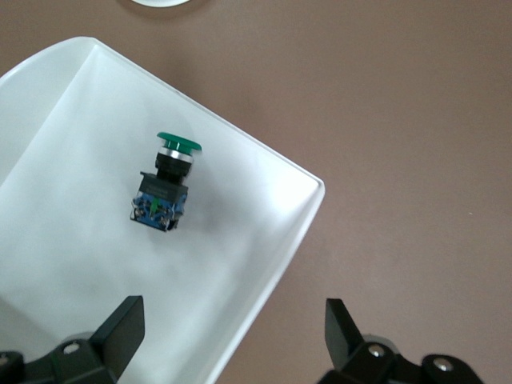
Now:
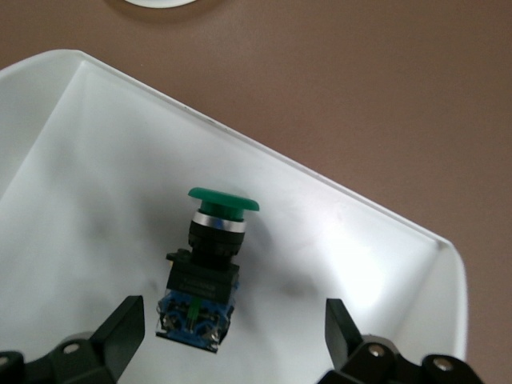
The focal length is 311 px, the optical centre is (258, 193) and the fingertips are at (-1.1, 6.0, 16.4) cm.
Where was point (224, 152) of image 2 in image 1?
[185, 114]
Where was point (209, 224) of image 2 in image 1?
[168, 154]
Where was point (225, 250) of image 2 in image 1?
[176, 170]
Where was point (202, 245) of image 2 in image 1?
[162, 166]
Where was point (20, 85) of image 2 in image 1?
[50, 62]
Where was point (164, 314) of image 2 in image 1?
[136, 207]
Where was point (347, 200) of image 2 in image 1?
[262, 150]
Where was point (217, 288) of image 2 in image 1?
[168, 192]
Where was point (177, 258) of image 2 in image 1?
[146, 174]
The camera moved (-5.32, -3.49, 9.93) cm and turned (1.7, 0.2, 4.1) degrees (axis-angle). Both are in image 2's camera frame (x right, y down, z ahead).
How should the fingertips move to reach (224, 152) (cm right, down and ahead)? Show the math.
Same point in image 1: (185, 114)
Lens distortion: small
Corrected for the turn = (185, 114) rotated by (-1.7, -0.2, -4.1) degrees = (179, 129)
Parallax in x = 179 - 224 = -45 px
Pixels from centre = 179 - 258 = -79 px
Depth = (focal length * move right - pixels from centre * move ahead) / parallax = (311 * (-5.32) - (-79) * 9.93) / (-45) = (-1654.52 - (-784.47)) / (-45) = -870.05 / (-45) = 19.3 cm
Right of the camera = (x - centre x) * depth / focal length = (224 - 258) * 19.3 / 311 = -2.1 cm
Down from the camera = (y - centre y) * depth / focal length = (152 - 193) * 19.3 / 311 = -2.5 cm
Offset = (right, down, depth) - fingertips = (-2.1, -2.5, 19.3) - (-1.1, 6.0, 16.4) = (-1.0, -8.5, 2.9) cm
Would the fingertips close on that exact spot? no
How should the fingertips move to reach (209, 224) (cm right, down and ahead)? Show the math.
Same point in image 1: (168, 154)
Lens distortion: small
Corrected for the turn = (168, 154) rotated by (-1.7, -0.2, -4.1) degrees = (165, 170)
Parallax in y = 170 - 224 = -54 px
Pixels from centre = 170 - 193 = -23 px
Depth = (focal length * move down - pixels from centre * move ahead) / parallax = (311 * (-3.49) - (-23) * 9.93) / (-54) = (-1085.39 - (-228.39)) / (-54) = -857 / (-54) = 15.9 cm
Right of the camera = (x - centre x) * depth / focal length = (209 - 258) * 15.9 / 311 = -2.5 cm
Down from the camera = (y - centre y) * depth / focal length = (224 - 193) * 15.9 / 311 = 1.6 cm
Offset = (right, down, depth) - fingertips = (-2.5, 1.6, 15.9) - (-1.1, 6.0, 16.4) = (-1.4, -4.4, -0.5) cm
Would the fingertips close on that exact spot? no
